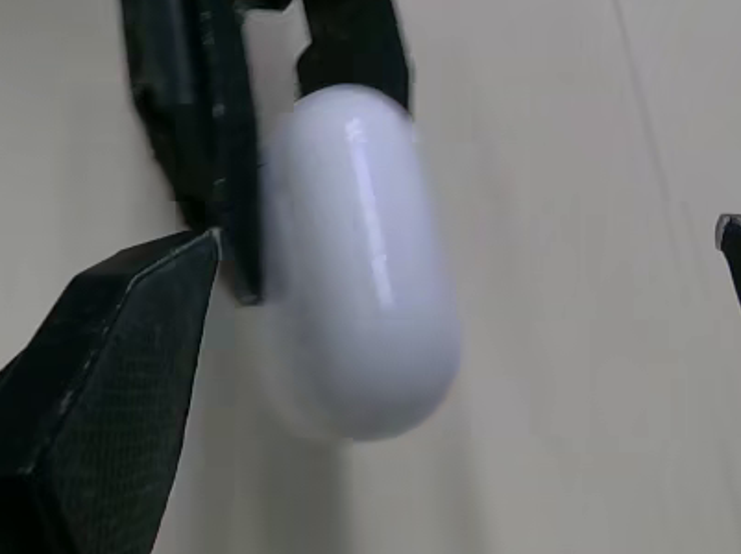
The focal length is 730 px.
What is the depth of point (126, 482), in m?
0.07
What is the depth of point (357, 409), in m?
0.10
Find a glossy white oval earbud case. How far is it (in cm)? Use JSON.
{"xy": [357, 327], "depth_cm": 9.9}
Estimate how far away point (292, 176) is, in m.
0.11
